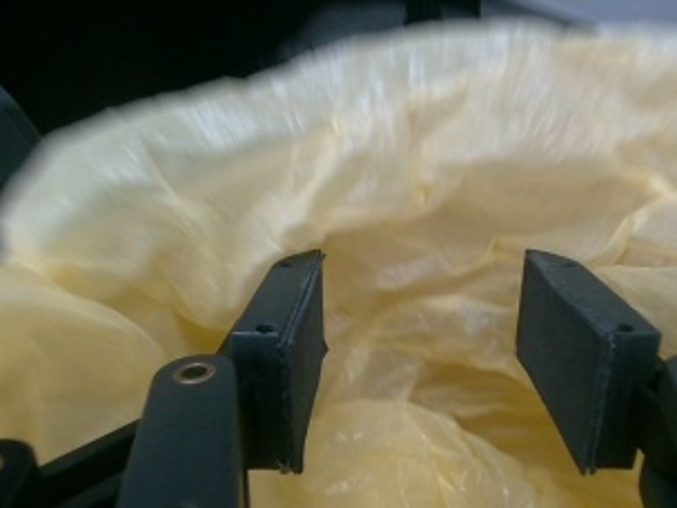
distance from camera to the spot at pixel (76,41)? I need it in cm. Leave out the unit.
115.3
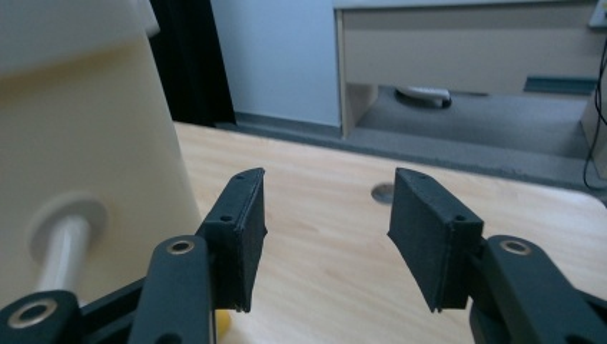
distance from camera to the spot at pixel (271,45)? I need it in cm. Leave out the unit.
164.2
